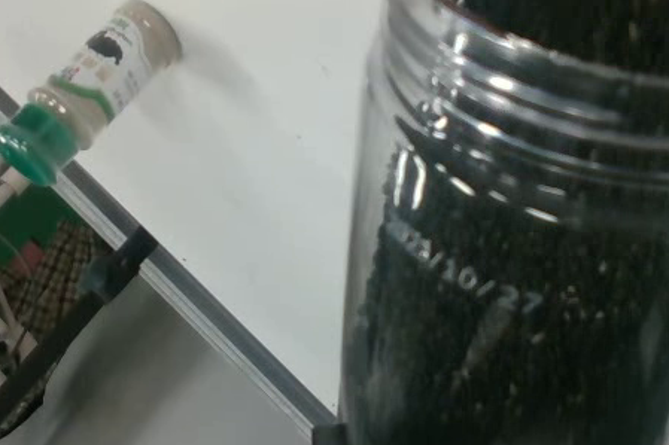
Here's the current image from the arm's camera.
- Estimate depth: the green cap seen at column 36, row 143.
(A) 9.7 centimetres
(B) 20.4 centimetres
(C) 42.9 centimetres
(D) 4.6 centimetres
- C
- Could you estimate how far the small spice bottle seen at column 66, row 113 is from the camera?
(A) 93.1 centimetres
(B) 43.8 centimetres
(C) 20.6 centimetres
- B
